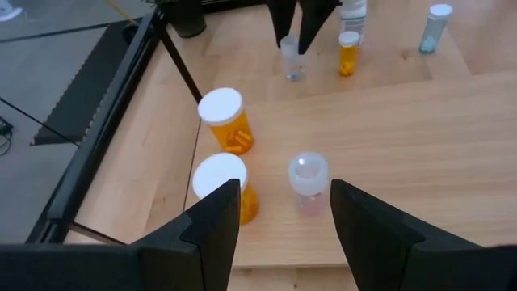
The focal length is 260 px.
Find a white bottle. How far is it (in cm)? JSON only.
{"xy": [349, 16], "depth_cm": 38.0}
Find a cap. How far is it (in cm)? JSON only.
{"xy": [220, 107], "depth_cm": 25.5}
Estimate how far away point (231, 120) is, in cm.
25.1
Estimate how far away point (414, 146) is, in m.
0.26
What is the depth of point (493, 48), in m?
0.37
